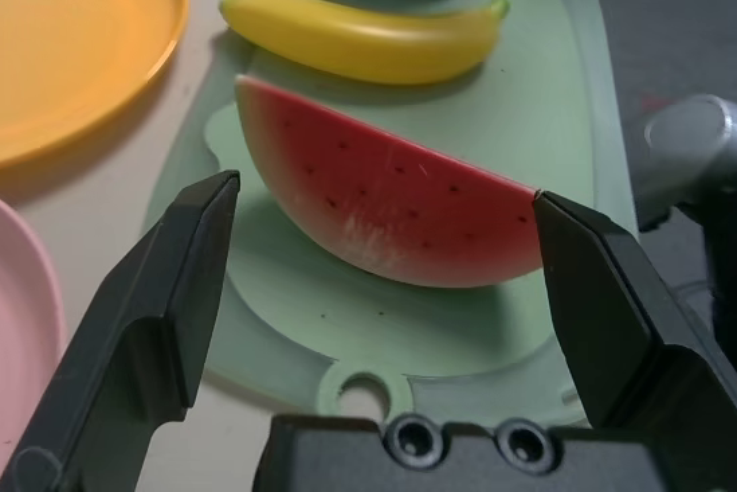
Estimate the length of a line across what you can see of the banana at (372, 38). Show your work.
Real span ≈ 13.9 cm
Edge pixels: (238, 33), (494, 43)
Span in pixels = √((494 - 238)² + (43 - 33)²) = 256 px
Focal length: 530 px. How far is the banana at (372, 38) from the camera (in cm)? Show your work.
Depth = focal length · real span / span in pixels = 530 · 13.9 / 256 = 28.8 cm
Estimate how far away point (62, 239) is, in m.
0.231
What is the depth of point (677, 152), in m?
0.442
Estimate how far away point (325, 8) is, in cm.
28.2
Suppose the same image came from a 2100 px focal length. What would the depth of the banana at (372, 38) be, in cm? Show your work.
Depth = focal length · real span / span in pixels = 2100 · 13.9 / 256 = 114.0 cm
